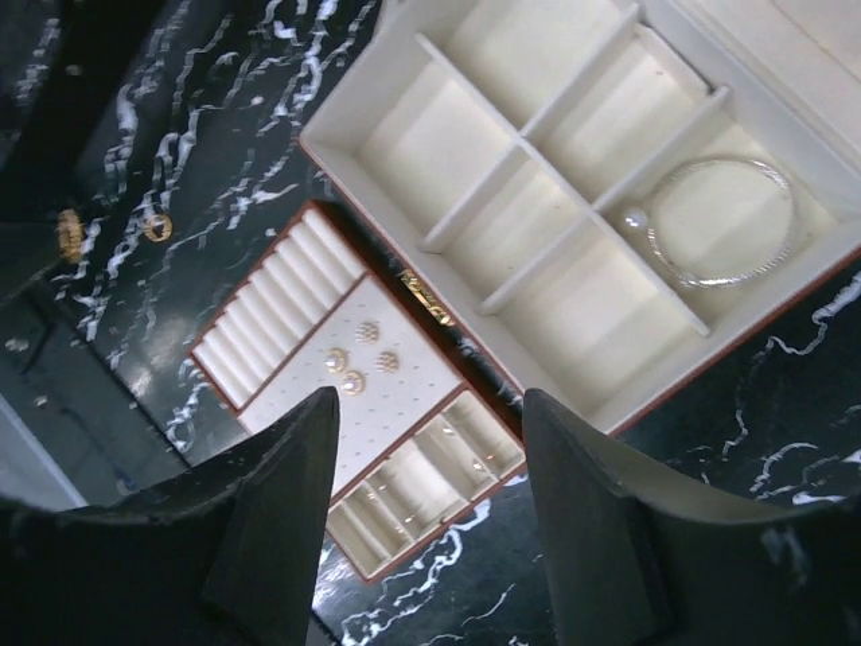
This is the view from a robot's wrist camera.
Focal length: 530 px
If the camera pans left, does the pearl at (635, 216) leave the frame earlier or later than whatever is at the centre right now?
Earlier.
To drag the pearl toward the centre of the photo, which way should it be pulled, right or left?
Left.
